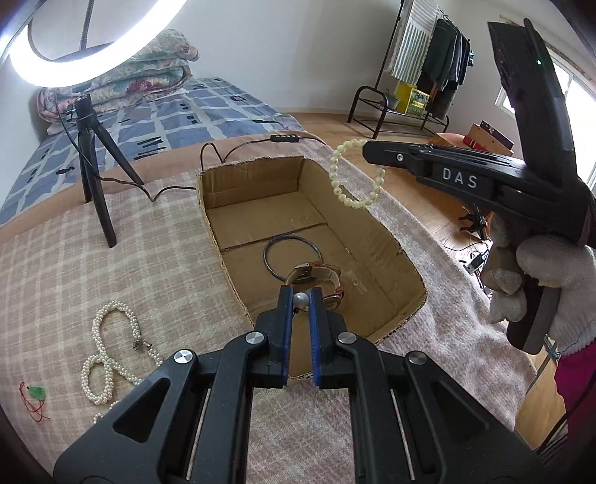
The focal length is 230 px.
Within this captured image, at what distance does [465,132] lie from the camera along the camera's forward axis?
6.714 ft

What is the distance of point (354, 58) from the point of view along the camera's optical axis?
4.956 feet

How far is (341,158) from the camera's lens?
0.47 meters

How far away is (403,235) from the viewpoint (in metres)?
0.34

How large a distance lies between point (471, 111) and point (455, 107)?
0.23m

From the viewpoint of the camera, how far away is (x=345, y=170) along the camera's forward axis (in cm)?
44.6

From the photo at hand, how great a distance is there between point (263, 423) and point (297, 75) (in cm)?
188.5

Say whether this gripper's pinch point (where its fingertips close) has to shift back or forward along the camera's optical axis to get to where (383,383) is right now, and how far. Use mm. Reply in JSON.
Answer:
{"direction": "back", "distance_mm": 76}

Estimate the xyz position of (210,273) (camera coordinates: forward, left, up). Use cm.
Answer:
(24.0, 9.8, -4.3)

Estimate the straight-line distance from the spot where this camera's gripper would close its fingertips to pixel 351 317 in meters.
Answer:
0.12

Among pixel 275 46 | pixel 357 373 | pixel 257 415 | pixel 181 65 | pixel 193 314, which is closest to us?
pixel 357 373

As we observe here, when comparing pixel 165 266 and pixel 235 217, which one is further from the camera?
pixel 235 217

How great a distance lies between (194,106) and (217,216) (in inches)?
24.51

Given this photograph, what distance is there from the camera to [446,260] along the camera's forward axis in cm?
31.9

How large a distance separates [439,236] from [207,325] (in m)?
1.05

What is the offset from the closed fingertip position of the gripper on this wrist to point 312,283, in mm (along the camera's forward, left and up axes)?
(118, -15, -18)

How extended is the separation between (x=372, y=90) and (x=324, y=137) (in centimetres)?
61.4

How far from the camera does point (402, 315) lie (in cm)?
20.4

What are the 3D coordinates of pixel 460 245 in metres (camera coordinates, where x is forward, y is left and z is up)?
(0.923, -0.791, -0.054)

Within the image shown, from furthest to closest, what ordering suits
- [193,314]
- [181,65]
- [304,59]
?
[304,59], [181,65], [193,314]

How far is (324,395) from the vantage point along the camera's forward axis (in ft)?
0.56

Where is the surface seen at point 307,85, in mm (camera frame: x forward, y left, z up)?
(1547, -65, 1186)

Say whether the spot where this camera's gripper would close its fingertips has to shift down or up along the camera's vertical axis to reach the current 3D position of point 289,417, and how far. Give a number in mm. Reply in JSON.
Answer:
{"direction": "down", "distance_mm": 124}

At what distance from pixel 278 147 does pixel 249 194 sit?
0.20 m

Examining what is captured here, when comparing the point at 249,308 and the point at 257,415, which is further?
the point at 249,308

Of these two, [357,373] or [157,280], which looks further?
[157,280]

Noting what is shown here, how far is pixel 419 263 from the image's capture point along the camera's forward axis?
31.0 centimetres
